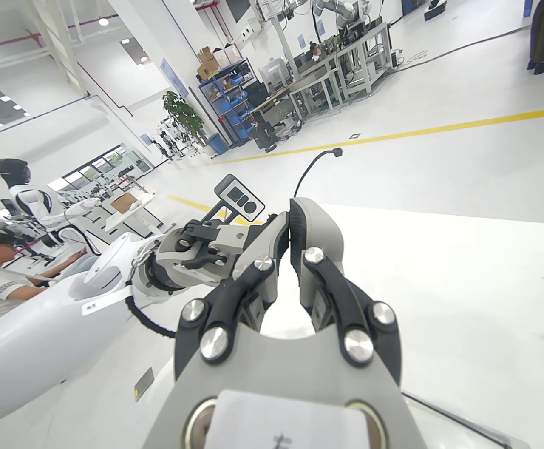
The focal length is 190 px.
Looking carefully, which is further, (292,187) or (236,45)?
(236,45)

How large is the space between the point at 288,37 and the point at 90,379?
18.524 ft

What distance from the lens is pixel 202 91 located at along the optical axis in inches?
174.34

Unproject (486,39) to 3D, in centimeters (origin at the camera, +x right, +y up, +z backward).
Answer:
(278.7, 239.5, -263.0)

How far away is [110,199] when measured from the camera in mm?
2217

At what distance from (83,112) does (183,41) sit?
10.927 feet

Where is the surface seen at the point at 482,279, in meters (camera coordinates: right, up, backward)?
(0.281, -0.100, -0.274)

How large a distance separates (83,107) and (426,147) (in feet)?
24.80

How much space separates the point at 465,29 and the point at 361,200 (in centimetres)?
428.1

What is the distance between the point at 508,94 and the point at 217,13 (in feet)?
22.80

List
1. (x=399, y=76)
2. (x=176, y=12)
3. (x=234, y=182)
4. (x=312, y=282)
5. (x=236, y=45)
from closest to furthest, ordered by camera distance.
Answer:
(x=312, y=282), (x=234, y=182), (x=399, y=76), (x=176, y=12), (x=236, y=45)

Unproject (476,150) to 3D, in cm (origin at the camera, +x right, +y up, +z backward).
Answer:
(135.8, 43.1, -137.0)

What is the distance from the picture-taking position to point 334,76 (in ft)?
10.86

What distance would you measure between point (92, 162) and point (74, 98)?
160.7 centimetres

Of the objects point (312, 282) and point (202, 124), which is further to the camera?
point (202, 124)

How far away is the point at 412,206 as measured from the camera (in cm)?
126.8

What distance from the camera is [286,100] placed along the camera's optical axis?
3.85 meters

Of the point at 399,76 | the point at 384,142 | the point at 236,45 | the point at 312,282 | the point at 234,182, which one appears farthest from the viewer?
the point at 236,45

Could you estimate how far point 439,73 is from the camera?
8.492ft

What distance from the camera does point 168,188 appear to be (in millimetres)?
4853

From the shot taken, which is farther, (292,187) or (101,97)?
(101,97)

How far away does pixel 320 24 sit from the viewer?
10.823 feet

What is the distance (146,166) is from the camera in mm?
5854
